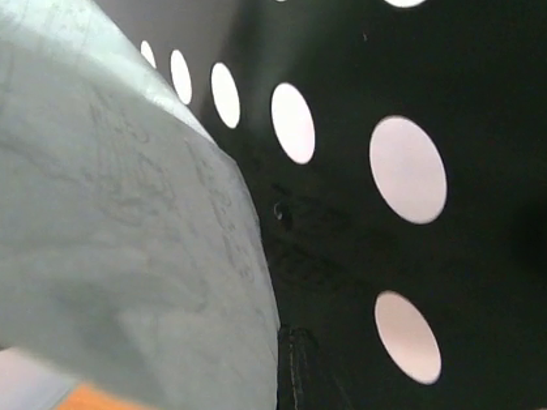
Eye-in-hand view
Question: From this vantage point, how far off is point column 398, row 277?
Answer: 120 mm.

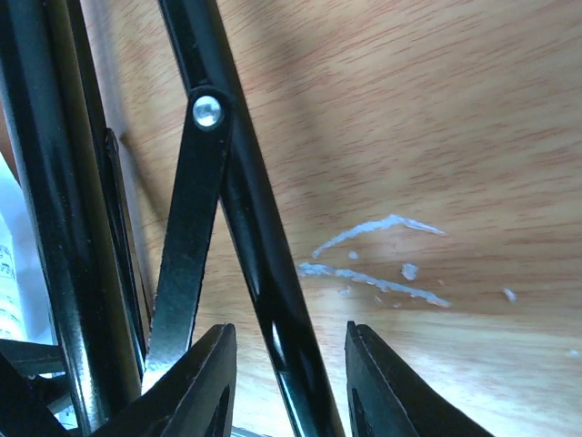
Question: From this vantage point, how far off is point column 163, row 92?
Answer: 126 mm.

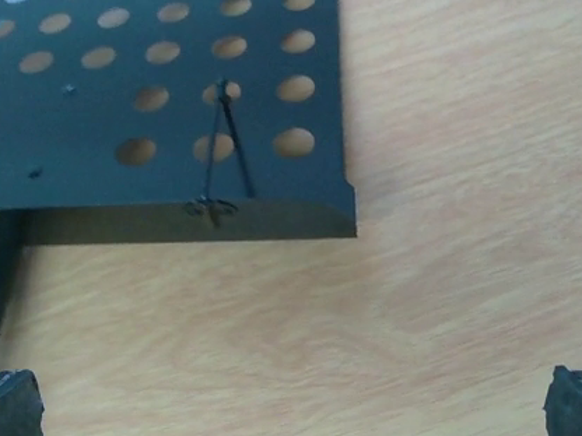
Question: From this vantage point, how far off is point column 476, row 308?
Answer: 241 mm.

